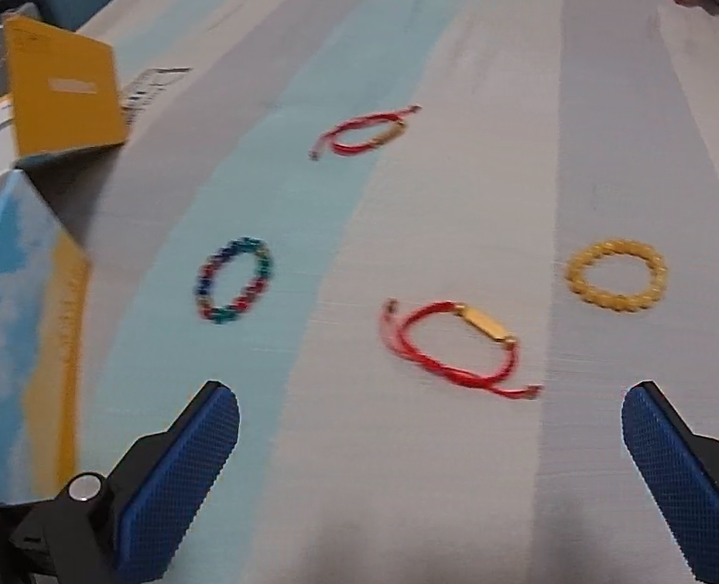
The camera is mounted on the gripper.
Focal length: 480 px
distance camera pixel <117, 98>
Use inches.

18.4 inches

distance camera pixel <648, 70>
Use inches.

16.8 inches

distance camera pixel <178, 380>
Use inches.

11.9 inches

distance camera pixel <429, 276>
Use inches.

12.3 inches

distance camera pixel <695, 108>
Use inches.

14.9 inches

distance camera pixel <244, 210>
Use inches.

15.0 inches

